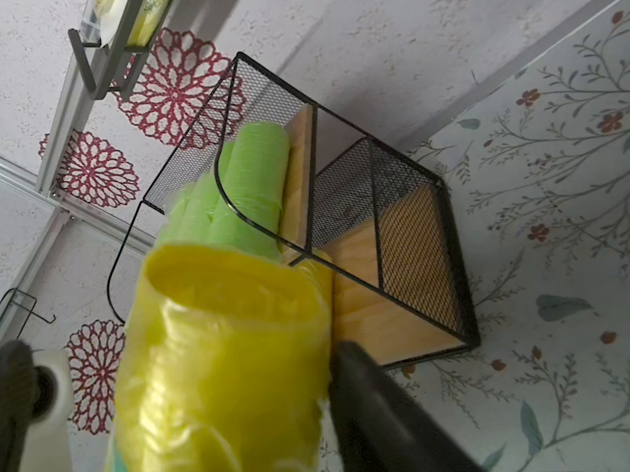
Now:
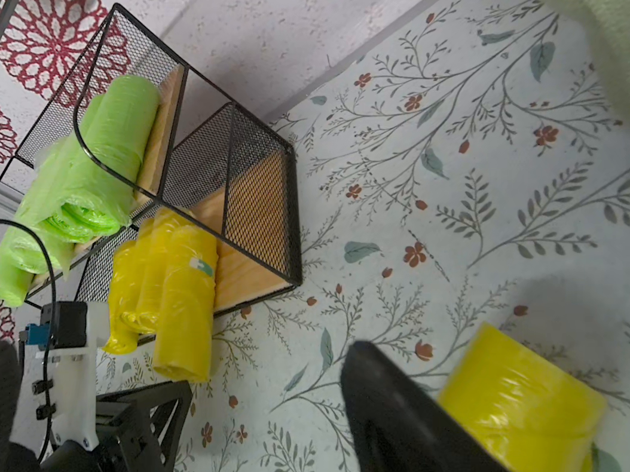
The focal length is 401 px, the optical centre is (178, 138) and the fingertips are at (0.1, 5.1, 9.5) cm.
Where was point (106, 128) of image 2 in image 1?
[242, 179]
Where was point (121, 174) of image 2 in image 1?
[265, 227]
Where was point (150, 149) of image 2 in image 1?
[288, 197]
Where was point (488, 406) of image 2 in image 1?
out of view
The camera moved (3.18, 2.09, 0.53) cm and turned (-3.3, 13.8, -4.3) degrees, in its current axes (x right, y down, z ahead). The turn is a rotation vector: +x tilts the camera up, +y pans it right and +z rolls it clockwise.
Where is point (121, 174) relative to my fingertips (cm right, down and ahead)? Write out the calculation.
Same point in image 1: (265, 227)
Lens distortion: small
Without the rotation = (265, 227) rotated by (3.3, -13.8, 4.3) degrees = (161, 204)
Disparity in x = 161 - 121 = 40 px
Pixels from centre = 161 - 178 = -17 px
Depth = (focal length * move right - pixels from centre * move ahead) / disparity = (401 * 3.18 - (-17) * 0.53) / 40 = (1275.18 - (-9.01)) / 40 = 1284.19 / 40 = 32.1 cm
Right of the camera: about -4.6 cm
Down from the camera: about 2.7 cm
Offset = (right, down, depth) - fingertips = (-4.6, 2.7, 32.1) - (0.1, 5.1, 9.5) = (-4.7, -2.4, 22.6) cm
Between the fingers? no
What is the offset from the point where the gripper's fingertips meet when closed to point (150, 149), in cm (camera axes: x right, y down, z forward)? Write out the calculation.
Same point in image 1: (288, 197)
Lens distortion: small
Without the rotation = (288, 197) rotated by (3.3, -13.8, 4.3) degrees = (185, 176)
Disparity in x = 185 - 150 = 35 px
Pixels from centre = 185 - 178 = 7 px
Depth = (focal length * move right - pixels from centre * move ahead) / disparity = (401 * 3.18 - 7 * 0.53) / 35 = (1275.18 - 3.71) / 35 = 1271.47 / 35 = 36.3 cm
Right of the camera = (x - centre x) * depth / focal length = (150 - 178) * 36.3 / 401 = -2.5 cm
Down from the camera = (y - centre y) * depth / focal length = (149 - 138) * 36.3 / 401 = 1.0 cm
Offset = (right, down, depth) - fingertips = (-2.5, 1.0, 36.3) - (0.1, 5.1, 9.5) = (-2.6, -4.1, 26.8) cm
Between the fingers? no
